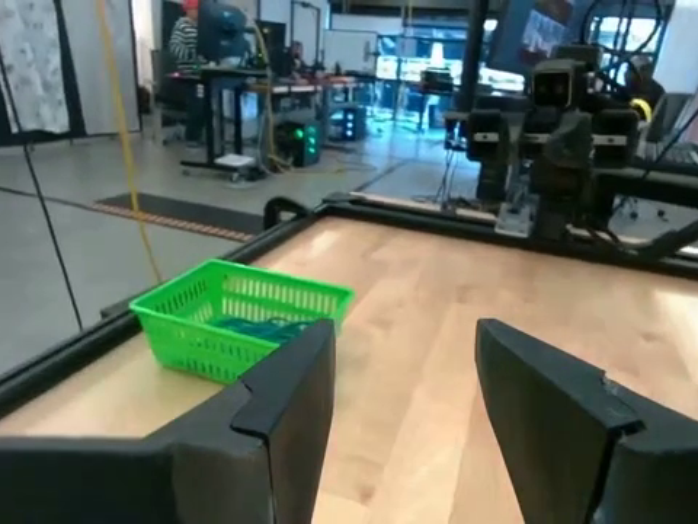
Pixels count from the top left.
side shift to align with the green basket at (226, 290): 14.4 centimetres left
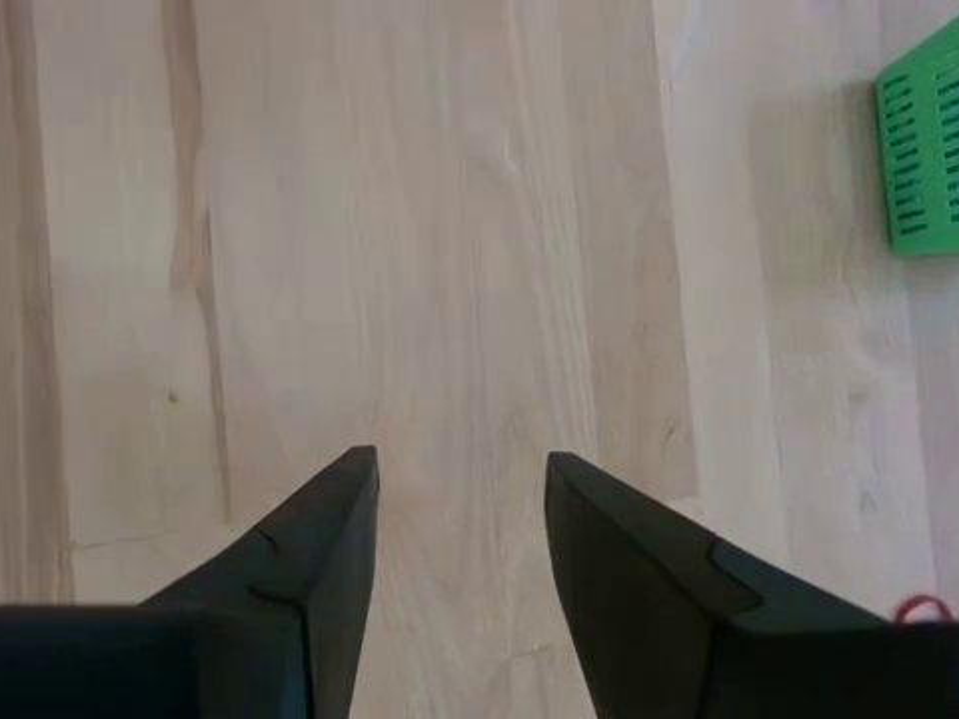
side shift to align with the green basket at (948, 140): 22.5 centimetres right
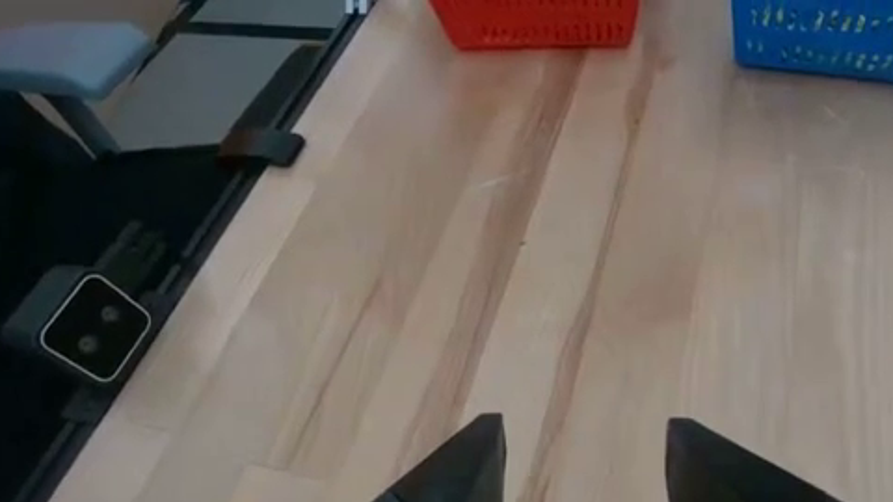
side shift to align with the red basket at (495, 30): 3.7 centimetres left
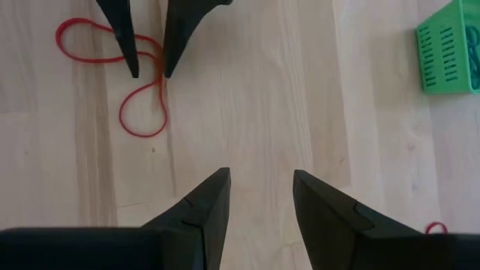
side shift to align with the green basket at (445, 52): 22.4 centimetres right
